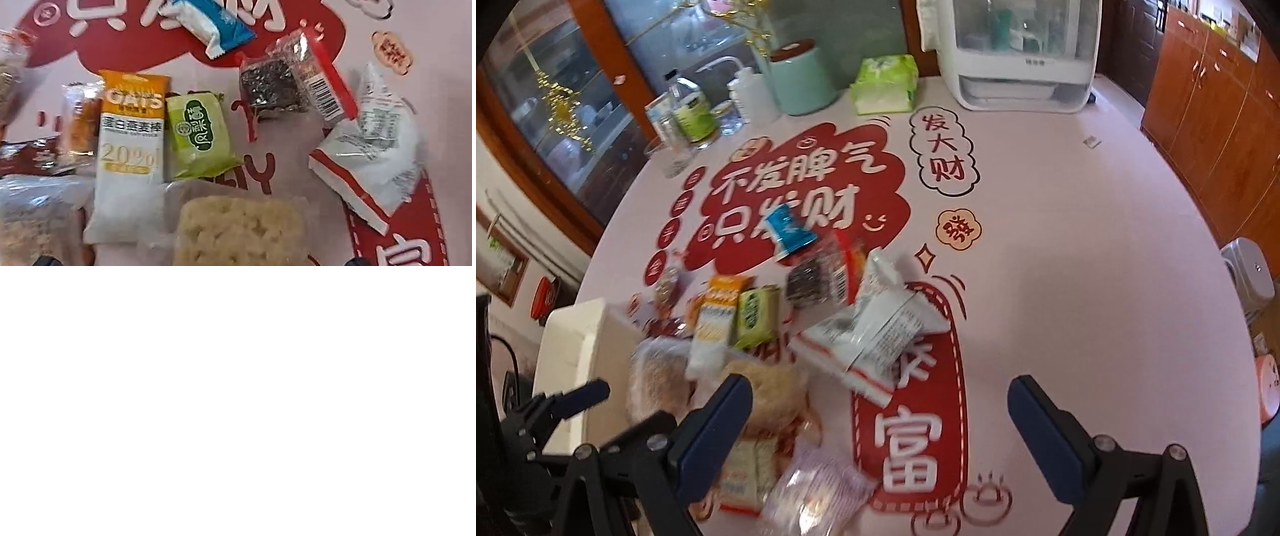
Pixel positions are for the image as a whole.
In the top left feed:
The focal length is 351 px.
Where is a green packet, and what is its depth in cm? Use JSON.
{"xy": [201, 133], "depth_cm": 23.7}
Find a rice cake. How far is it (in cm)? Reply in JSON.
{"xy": [237, 237], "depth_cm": 19.8}
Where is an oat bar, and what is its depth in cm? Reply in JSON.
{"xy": [130, 148], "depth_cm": 22.5}
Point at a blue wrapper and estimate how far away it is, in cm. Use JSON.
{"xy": [209, 22], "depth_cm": 26.4}
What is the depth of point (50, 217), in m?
0.179
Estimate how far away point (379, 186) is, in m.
0.212
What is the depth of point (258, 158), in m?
0.252
